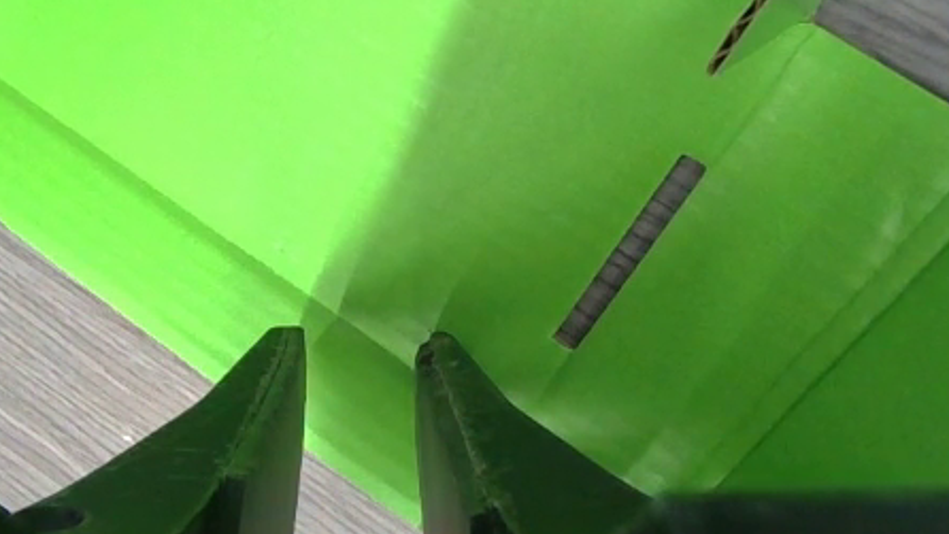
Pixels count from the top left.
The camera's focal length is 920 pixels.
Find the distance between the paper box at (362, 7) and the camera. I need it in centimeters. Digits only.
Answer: 13.2
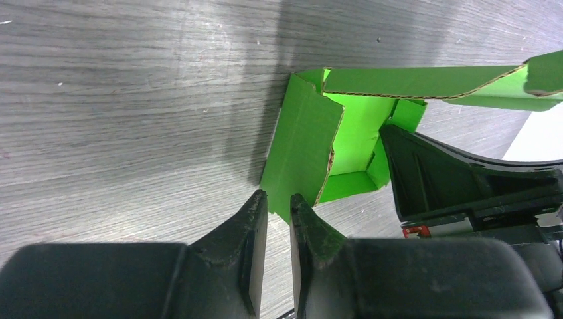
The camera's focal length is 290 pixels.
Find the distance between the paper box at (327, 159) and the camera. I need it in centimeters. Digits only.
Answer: 14.3
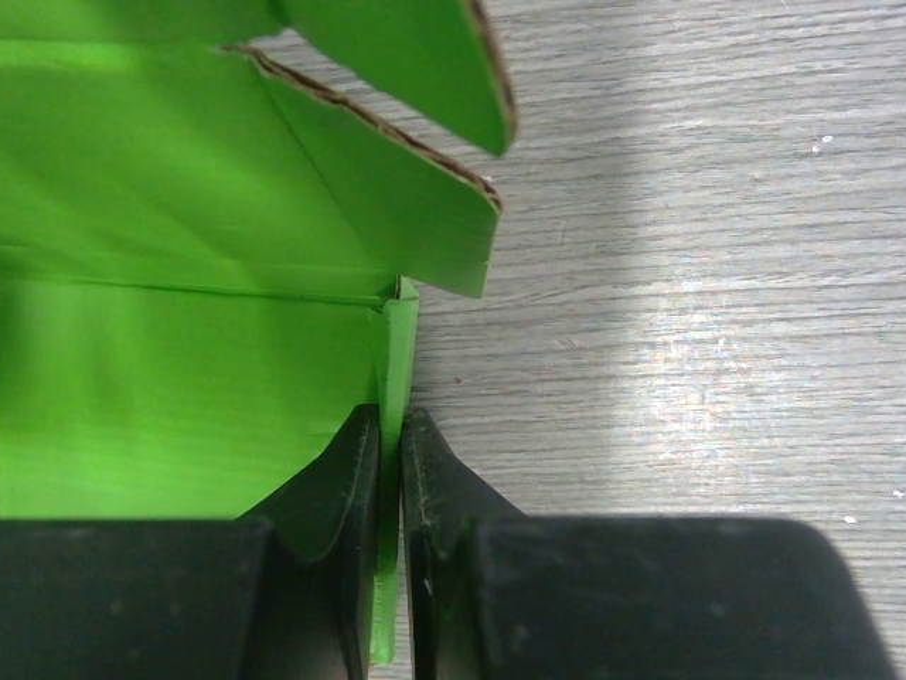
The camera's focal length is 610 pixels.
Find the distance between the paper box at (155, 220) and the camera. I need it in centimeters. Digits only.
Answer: 11.0
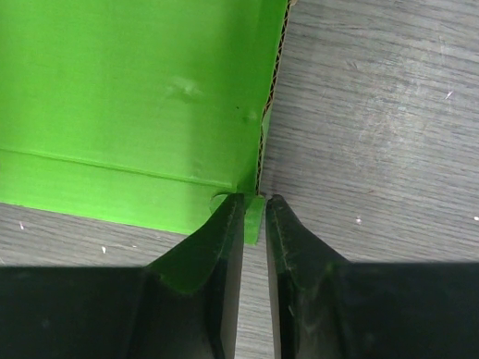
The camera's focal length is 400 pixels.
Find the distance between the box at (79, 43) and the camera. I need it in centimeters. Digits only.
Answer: 13.3
